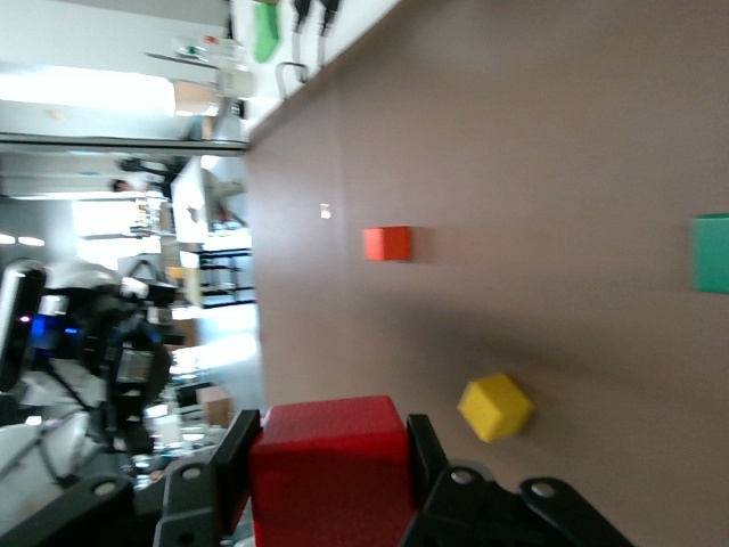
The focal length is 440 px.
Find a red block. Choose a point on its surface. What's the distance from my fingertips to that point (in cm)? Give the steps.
Where the fingertips would meet: at (338, 435), depth ~ 16.4 cm
Red block: at (330, 460), depth ~ 12.9 cm
Ahead = object depth - fingertip depth = 12.9 - 16.4 = -3.5 cm
Right of the fingertips ~ 0.0 cm
Down from the fingertips ~ -0.5 cm
Straight-line distance = sqrt(ahead**2 + right**2 + down**2) = sqrt((-3.5)**2 + 0.0**2 + (-0.5)**2) = 3.5 cm
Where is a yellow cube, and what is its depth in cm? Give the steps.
Position in the image: (494, 407)
Edge pixels: (472, 382), (516, 432)
Apparent span = sqrt((516 - 472)**2 + (432 - 382)**2) = 67 px
True span ~ 7.5 cm
Distance from the camera = focal length * true span / apparent span = 440 * 7.5 / 67 = 49.3 cm
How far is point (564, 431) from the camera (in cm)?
44.9
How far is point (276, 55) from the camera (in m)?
1.128
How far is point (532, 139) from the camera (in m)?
0.449
